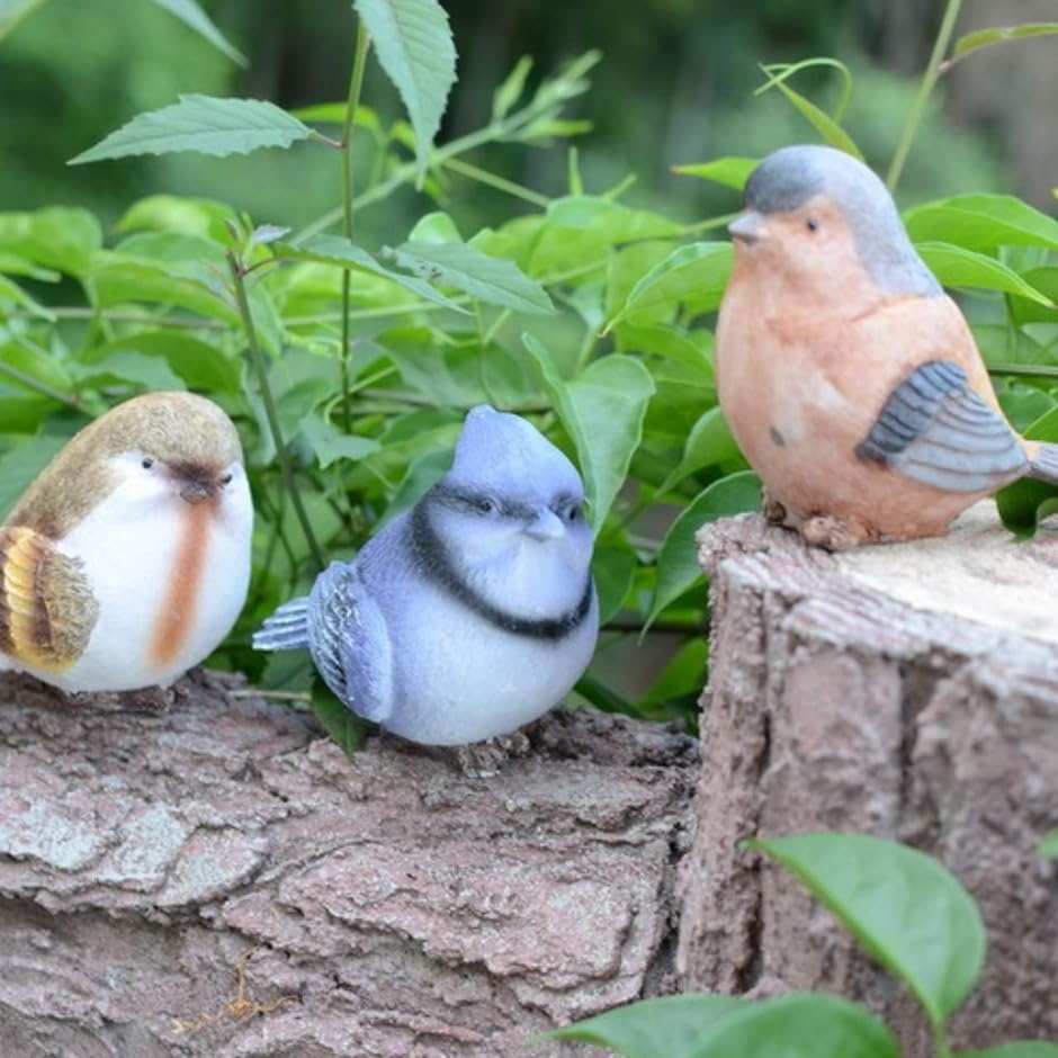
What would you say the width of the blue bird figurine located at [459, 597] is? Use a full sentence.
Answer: A gripper closing on the blue bird figurine located at [459, 597] needs an opening of about 3.4 inches.
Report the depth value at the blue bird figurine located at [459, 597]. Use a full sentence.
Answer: The camera is separated from the blue bird figurine located at [459, 597] by 24.4 inches.
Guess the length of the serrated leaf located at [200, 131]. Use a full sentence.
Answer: The estimate for the length of the serrated leaf located at [200, 131] is 2.5 inches.
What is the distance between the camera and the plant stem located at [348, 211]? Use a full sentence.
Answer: Measured from the camera, the plant stem located at [348, 211] is 26.0 inches away.
